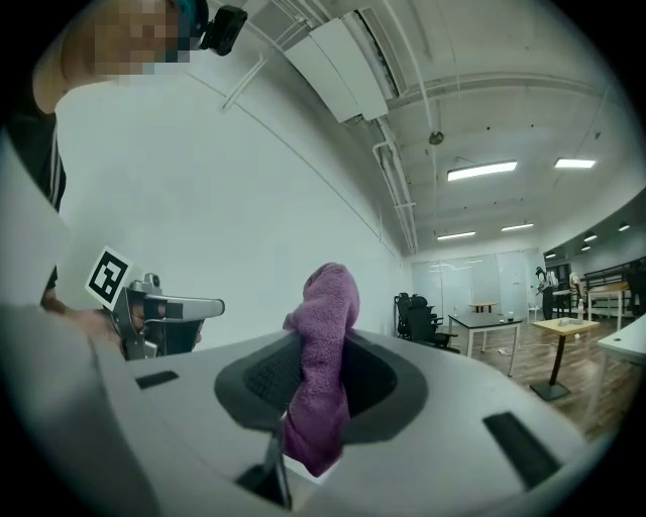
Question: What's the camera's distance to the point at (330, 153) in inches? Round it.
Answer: 60 inches

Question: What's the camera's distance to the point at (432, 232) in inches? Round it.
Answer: 185 inches

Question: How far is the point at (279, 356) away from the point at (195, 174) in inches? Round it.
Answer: 28 inches

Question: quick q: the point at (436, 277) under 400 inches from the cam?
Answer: Yes

